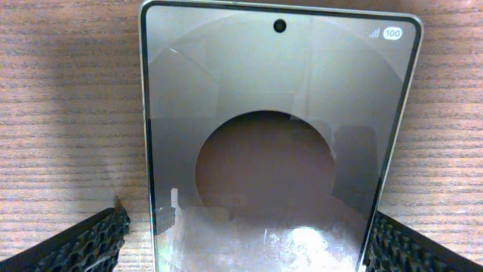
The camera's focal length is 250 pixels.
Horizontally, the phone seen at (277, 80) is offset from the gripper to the right.
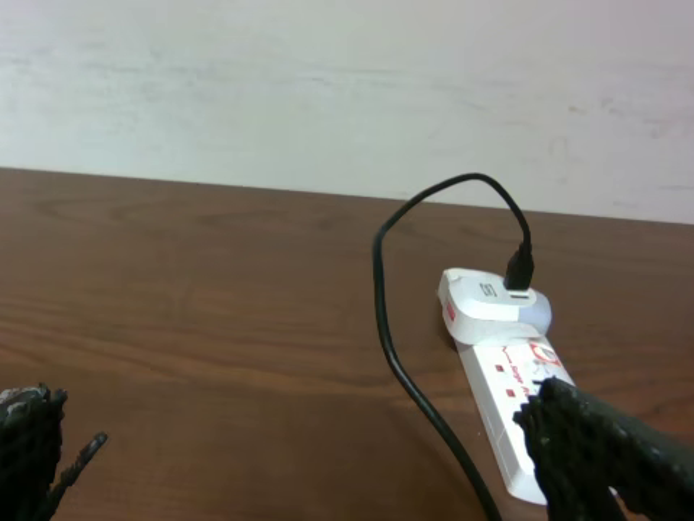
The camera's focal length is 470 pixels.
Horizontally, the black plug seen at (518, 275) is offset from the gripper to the right.
